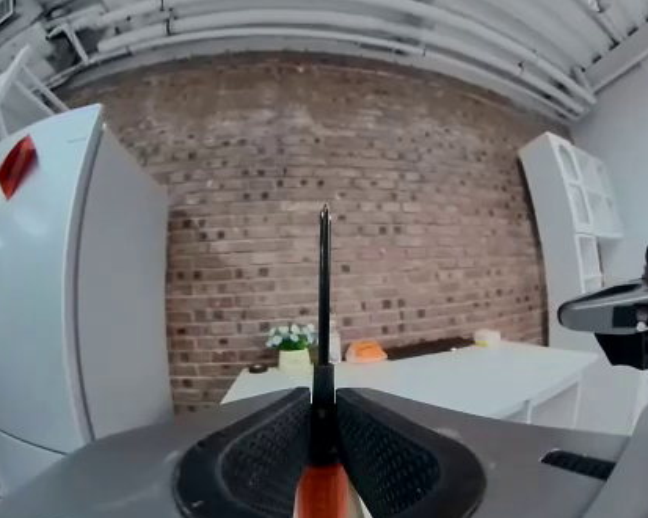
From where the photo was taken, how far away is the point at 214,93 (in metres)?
1.098

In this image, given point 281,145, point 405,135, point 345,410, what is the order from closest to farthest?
point 345,410 → point 281,145 → point 405,135

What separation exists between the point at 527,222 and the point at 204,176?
1936 mm

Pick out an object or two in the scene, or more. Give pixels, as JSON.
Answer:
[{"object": "orange-handled screwdriver", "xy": [320, 493]}]

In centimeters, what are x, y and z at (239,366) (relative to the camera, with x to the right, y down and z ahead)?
(-35.9, 45.4, 91.1)

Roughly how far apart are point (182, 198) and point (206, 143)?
30.6cm

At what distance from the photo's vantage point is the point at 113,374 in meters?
0.466

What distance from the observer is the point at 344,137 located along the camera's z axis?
1163 millimetres

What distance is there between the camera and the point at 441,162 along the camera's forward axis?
1239mm

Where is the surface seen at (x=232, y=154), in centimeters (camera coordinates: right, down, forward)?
(-43.5, -50.8, 105.8)

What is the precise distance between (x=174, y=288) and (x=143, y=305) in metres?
0.247

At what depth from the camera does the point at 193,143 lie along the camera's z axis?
103.7 centimetres

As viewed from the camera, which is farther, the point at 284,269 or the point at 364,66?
the point at 364,66

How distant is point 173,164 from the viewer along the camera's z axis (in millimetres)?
1006

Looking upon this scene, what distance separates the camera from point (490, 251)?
1.201m

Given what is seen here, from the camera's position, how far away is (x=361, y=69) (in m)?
1.273

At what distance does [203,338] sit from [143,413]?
1.267ft

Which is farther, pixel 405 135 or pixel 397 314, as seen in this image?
pixel 405 135
